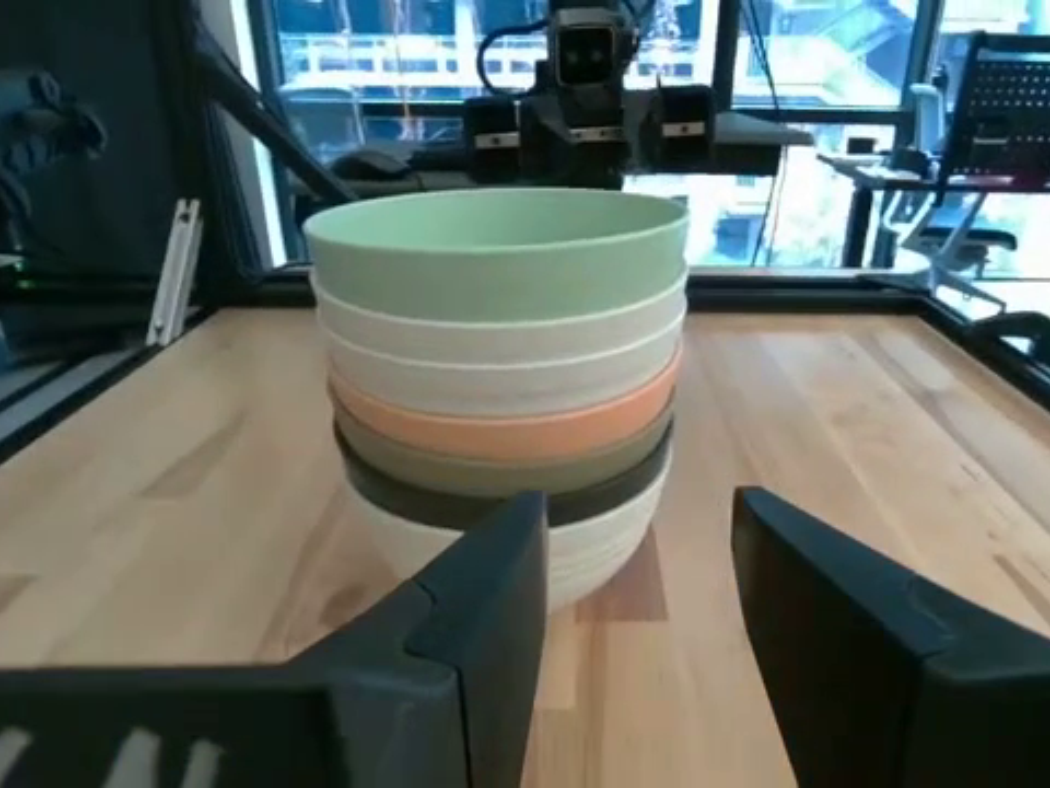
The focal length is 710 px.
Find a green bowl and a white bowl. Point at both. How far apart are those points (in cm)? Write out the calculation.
Green bowl: at (473, 255), depth ≈ 21.5 cm
White bowl: at (405, 338), depth ≈ 23.2 cm
Gap in the image plane ≈ 3.4 cm
Depth gap = 23.2 - 21.5 = 1.7 cm
Total distance = sqrt(gap in the image plane^2 + depth gap^2) = sqrt(3.4^2 + 1.7^2) = 3.8 cm
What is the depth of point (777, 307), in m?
0.757
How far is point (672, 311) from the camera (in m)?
0.264
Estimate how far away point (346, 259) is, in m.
0.230
